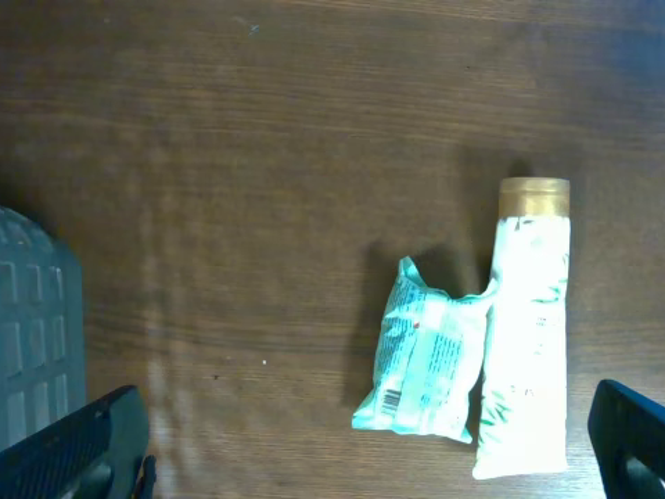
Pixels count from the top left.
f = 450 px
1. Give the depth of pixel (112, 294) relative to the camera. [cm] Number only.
34.8
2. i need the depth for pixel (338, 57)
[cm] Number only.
35.4
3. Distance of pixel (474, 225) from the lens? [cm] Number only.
34.0
